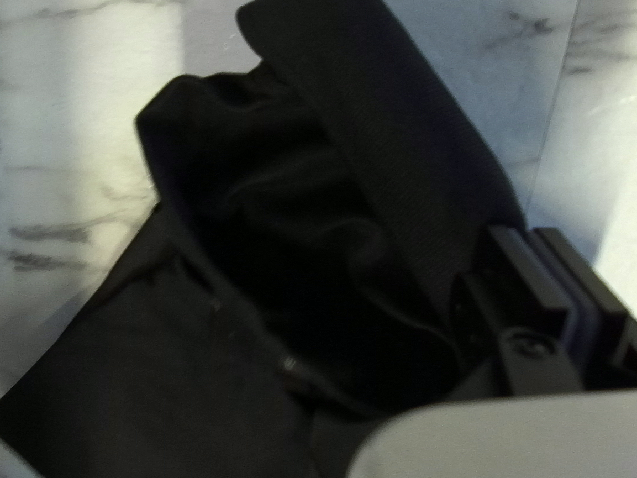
Estimate the camera's range to the spot at pixel (x=452, y=38).
Answer:
approx. 24.6 cm
Find the depth of the t-shirt at (x=180, y=402).
Answer:
approx. 33.2 cm
For my depth test, please say which of the spot at pixel (x=524, y=230) and the spot at pixel (x=88, y=24) is the farther object.
Answer:
the spot at pixel (x=88, y=24)
the depth at the spot at pixel (x=67, y=257)?
Answer:
approx. 36.6 cm
What's the distance from my viewpoint to the spot at pixel (x=117, y=274)?
Answer:
approx. 33.2 cm
